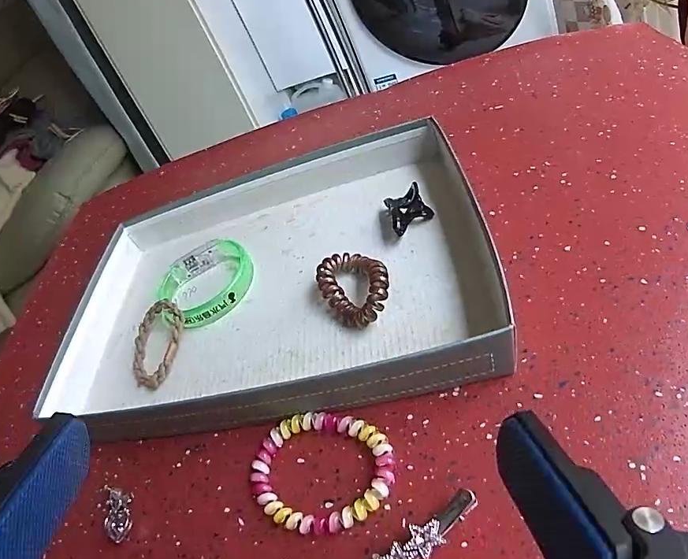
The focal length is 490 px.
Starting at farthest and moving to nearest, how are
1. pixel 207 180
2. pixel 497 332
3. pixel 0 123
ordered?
pixel 0 123
pixel 207 180
pixel 497 332

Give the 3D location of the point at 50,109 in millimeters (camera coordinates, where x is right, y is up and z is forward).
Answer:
(-842, 503, 1165)

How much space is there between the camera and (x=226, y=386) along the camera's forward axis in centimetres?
27.1

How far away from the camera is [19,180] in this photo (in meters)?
0.99

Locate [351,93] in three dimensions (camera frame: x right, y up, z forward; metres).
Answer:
(0.026, 0.486, 1.206)

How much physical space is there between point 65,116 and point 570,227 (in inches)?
53.66

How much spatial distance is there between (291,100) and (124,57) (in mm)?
542

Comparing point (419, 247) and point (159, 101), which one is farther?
point (159, 101)

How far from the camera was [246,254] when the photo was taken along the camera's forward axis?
0.33 meters

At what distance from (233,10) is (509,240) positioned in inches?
47.72

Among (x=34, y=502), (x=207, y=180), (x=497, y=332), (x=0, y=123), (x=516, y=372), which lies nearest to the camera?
(x=34, y=502)

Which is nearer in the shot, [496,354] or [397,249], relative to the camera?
[496,354]

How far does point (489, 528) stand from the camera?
0.17 m

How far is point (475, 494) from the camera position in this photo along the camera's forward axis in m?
0.19

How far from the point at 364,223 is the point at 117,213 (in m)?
0.33

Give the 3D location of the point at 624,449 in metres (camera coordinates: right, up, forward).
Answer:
(0.123, -0.072, 0.175)

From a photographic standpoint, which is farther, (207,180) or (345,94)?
(345,94)

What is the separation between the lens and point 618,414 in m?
0.19

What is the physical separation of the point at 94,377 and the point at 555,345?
0.30m

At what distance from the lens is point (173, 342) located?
0.962 feet

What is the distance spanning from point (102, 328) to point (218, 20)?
37.79 inches

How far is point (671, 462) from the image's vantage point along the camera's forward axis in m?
0.16

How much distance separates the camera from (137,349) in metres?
0.31
